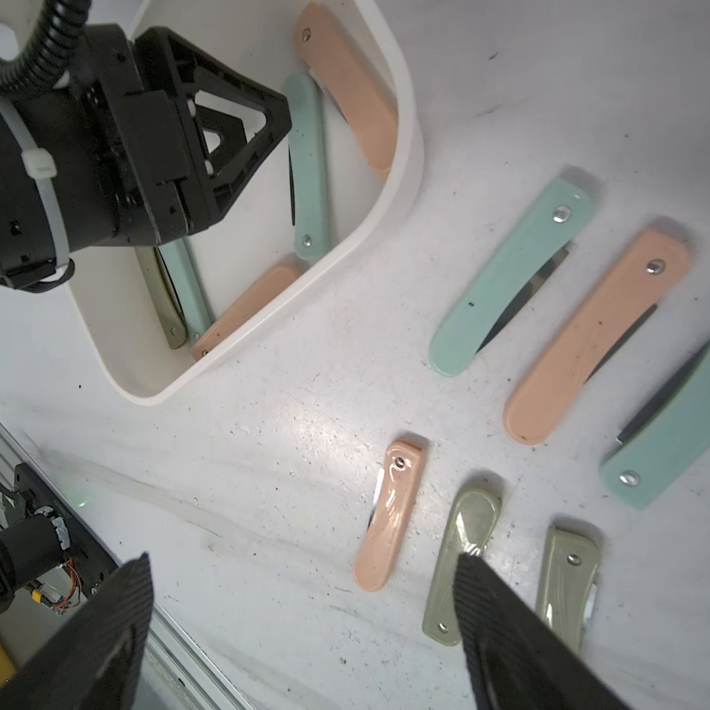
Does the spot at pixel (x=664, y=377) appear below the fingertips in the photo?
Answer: No.
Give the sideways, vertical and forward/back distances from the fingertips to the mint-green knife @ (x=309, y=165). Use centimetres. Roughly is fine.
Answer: Go 0 centimeters right, 8 centimeters up and 20 centimeters forward.
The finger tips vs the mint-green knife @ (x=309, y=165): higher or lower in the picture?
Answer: In the picture, the finger tips appear lower than the mint-green knife @ (x=309, y=165).
